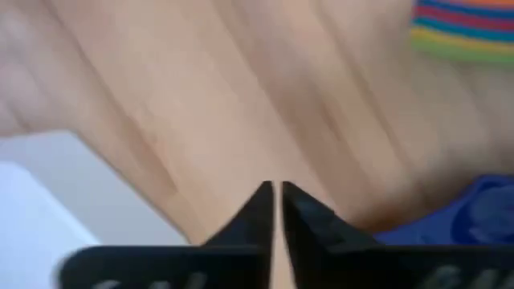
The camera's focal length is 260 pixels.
The separation between the fingertips and the striped woven pot at pixel column 465, row 29 measures 11.0 cm.
